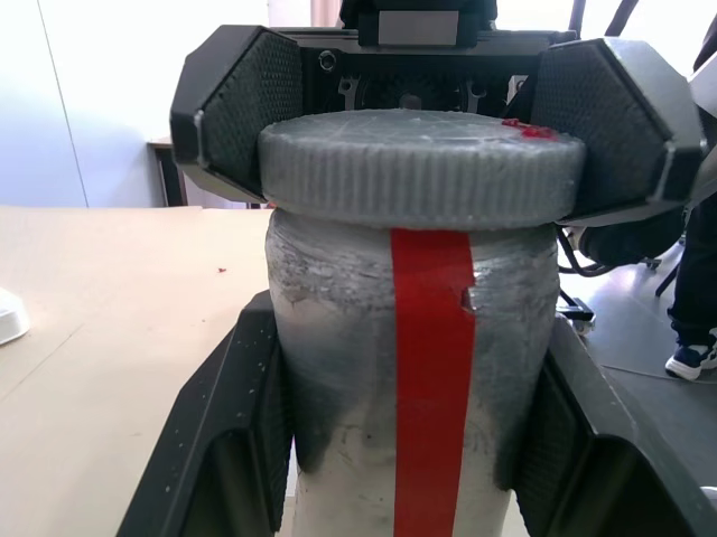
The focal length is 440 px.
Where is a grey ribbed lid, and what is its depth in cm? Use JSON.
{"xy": [384, 168], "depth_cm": 5.3}
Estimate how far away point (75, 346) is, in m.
0.333
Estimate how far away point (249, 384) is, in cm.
6.3
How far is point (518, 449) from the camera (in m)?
0.071
